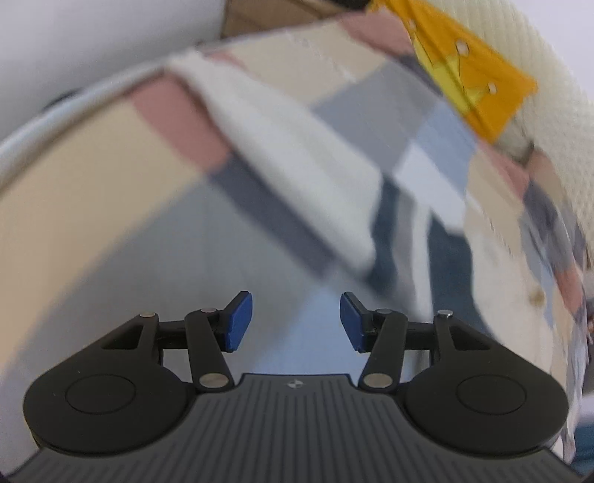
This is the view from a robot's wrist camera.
Which of these two is further from the camera: the yellow cushion located at x=472, y=74, the patchwork bedspread located at x=93, y=193?

The yellow cushion.

Which of these two is further from the camera: the spot at x=482, y=70, the spot at x=88, y=137?

The spot at x=482, y=70.

Which of these two is further from the camera: the spot at x=325, y=232, the spot at x=477, y=248?

The spot at x=477, y=248.

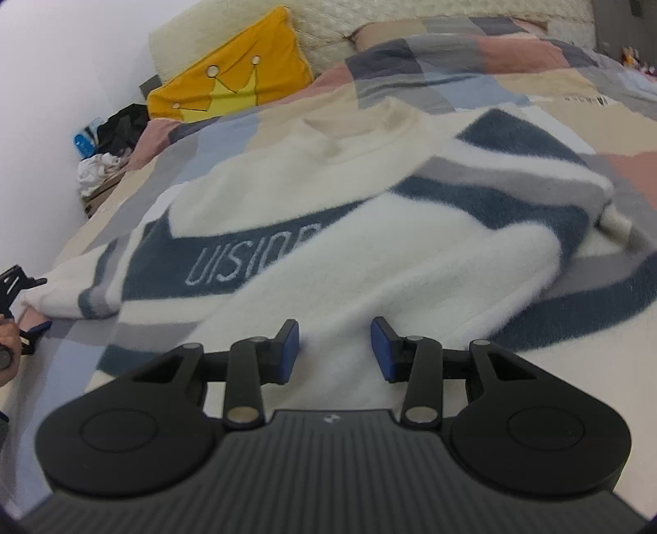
Which of these two is further from the camera: the spot at x=346, y=8, the bed located at x=534, y=95?

The spot at x=346, y=8.

Which of these two is further from the camera: the spot at x=351, y=203, the spot at x=289, y=63?

The spot at x=289, y=63.

Which of these two is further from the camera: the spot at x=511, y=363, the spot at x=143, y=172?

The spot at x=143, y=172.

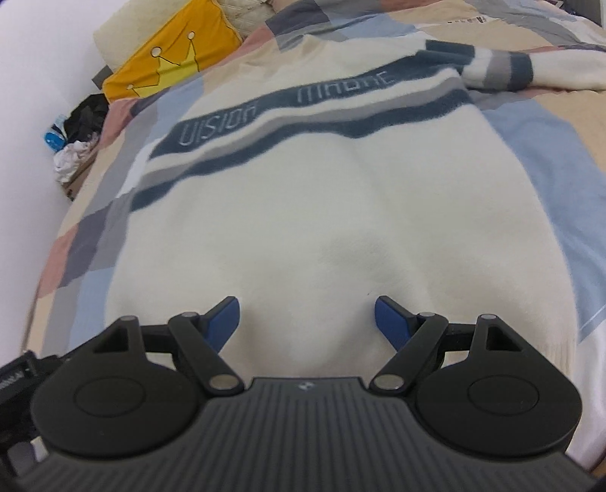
Which of these two is further from the camera: the spot at x=434, y=49, the sweater located at x=322, y=212?

The spot at x=434, y=49.

Which of these two is further from the camera: the spot at x=208, y=35, the spot at x=473, y=47?

The spot at x=208, y=35.

Which of these two is further from the camera: the spot at x=132, y=92, the spot at x=464, y=83?

The spot at x=132, y=92.

